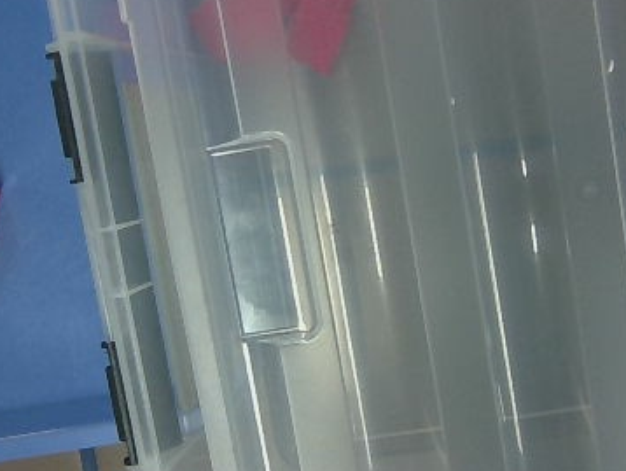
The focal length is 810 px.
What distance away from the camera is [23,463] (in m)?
0.53

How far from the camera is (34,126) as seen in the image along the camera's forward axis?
0.50 meters

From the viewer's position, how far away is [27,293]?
0.52m

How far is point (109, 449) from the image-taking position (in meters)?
0.52

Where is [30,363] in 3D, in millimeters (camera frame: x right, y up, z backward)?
(-175, -79, -521)

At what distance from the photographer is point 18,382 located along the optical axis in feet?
1.72

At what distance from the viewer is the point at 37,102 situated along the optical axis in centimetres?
49.6

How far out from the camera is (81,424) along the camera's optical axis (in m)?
0.51

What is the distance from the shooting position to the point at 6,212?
0.51m

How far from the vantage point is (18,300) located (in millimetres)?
516
